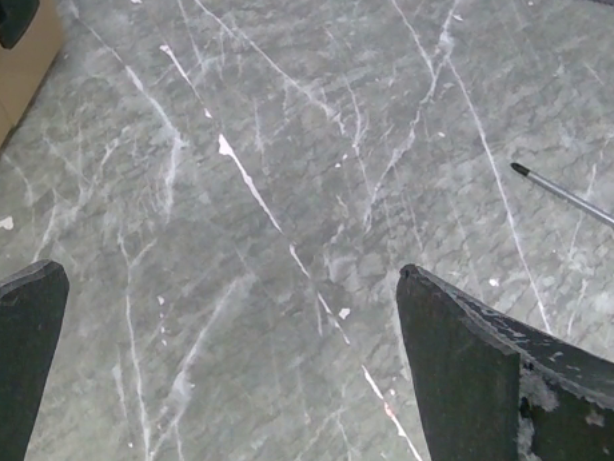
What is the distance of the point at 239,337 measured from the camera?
395 mm

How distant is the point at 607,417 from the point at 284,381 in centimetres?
33.3

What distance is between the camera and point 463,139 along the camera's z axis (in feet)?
1.593

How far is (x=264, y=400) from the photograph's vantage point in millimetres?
378

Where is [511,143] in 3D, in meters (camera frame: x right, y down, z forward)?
(0.167, -0.072, 0.488)

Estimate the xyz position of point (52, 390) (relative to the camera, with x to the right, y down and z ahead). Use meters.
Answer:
(-0.167, 0.105, 0.367)

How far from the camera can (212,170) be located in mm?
452

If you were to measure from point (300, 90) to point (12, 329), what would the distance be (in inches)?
16.23

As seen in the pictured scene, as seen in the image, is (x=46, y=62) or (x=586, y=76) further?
(x=586, y=76)

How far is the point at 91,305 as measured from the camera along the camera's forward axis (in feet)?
1.294

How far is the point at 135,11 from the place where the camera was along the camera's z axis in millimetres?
521

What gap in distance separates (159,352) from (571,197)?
33.2cm

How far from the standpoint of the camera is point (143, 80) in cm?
48.5

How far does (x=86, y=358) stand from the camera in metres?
0.378

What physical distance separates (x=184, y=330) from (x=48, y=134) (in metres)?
0.204

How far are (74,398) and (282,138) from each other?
25.0cm

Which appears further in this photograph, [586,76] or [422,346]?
[586,76]

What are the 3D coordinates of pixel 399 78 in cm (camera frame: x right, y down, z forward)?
(8.0, -13.4, 51.0)

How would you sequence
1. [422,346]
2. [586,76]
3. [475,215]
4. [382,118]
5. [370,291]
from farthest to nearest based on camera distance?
1. [586,76]
2. [382,118]
3. [475,215]
4. [370,291]
5. [422,346]

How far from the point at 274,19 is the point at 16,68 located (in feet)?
0.767

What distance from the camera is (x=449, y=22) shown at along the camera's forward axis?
1.788 ft

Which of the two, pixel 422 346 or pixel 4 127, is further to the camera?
pixel 4 127

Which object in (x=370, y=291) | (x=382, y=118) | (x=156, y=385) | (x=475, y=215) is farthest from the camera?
(x=382, y=118)
